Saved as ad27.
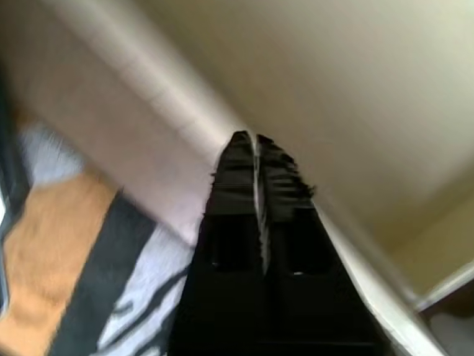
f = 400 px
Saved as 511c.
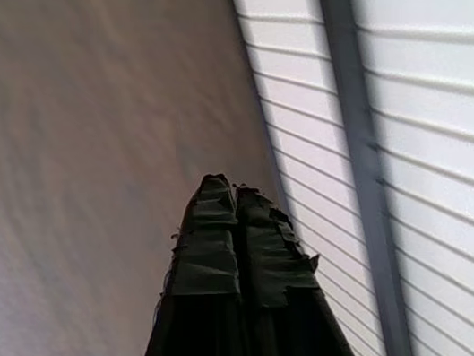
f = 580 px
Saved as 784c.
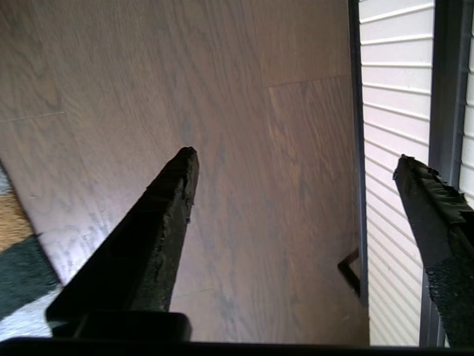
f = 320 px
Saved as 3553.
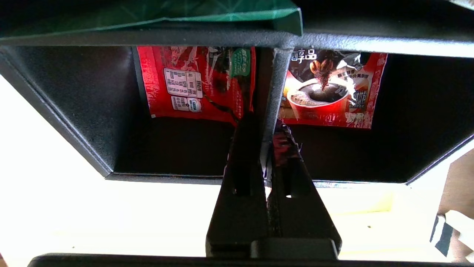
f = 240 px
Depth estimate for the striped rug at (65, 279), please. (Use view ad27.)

about 26.8 inches

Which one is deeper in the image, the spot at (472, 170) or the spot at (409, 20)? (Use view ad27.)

the spot at (472, 170)

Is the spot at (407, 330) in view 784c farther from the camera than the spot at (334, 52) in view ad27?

yes

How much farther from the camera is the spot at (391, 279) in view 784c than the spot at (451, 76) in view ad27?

1.9 inches

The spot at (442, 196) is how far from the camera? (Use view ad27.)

about 14.6 inches

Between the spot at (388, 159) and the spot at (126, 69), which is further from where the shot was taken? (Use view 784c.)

the spot at (126, 69)

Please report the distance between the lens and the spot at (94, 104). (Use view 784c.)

about 16.8 inches

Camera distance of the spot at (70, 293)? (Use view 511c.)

about 21.9 inches

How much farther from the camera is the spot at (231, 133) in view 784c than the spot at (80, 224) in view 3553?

3.9 inches

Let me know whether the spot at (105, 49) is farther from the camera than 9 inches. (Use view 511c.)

yes

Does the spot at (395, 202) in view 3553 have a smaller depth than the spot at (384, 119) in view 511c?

no

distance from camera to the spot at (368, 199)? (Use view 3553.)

about 14.2 inches

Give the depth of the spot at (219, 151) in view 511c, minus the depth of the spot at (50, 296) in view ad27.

-3.6 inches

